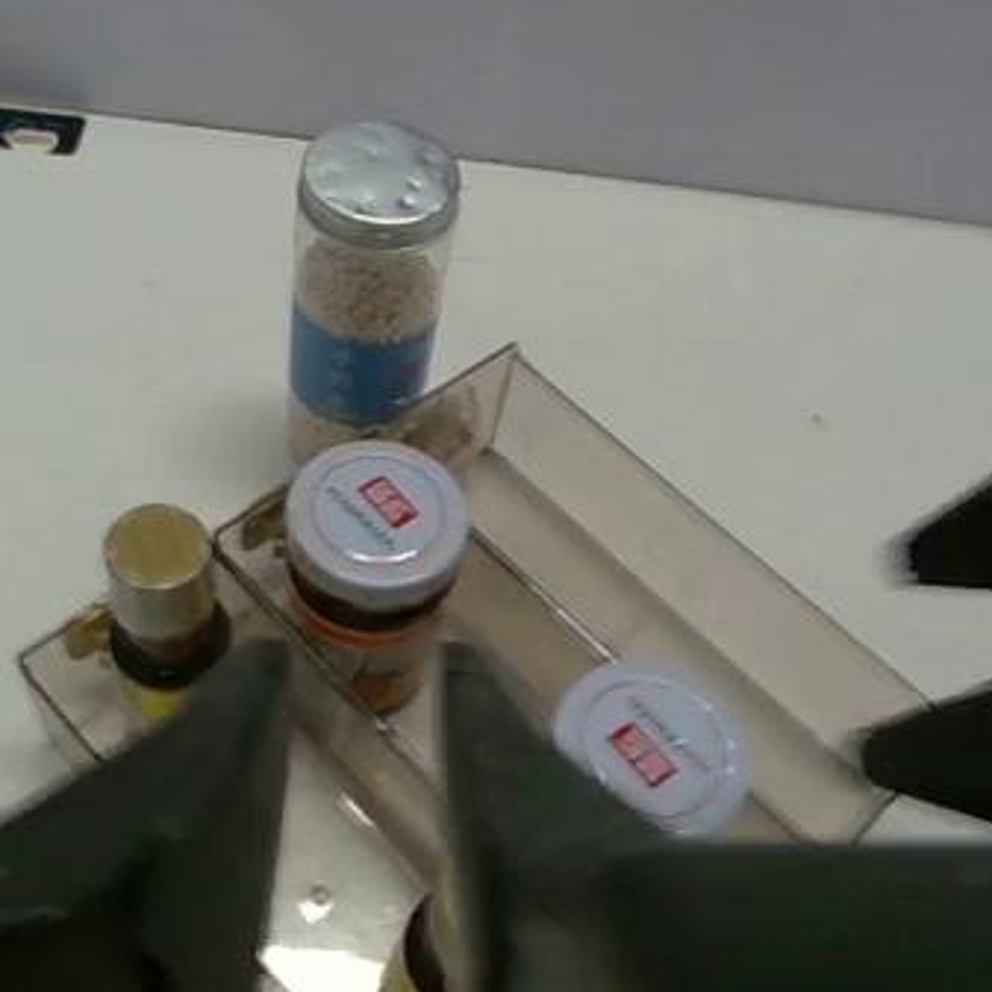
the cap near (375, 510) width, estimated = 6.1 centimetres
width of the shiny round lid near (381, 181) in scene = 5.6 centimetres
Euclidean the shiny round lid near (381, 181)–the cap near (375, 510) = 11.9 centimetres
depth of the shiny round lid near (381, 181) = 40.9 centimetres
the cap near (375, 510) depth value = 38.7 centimetres
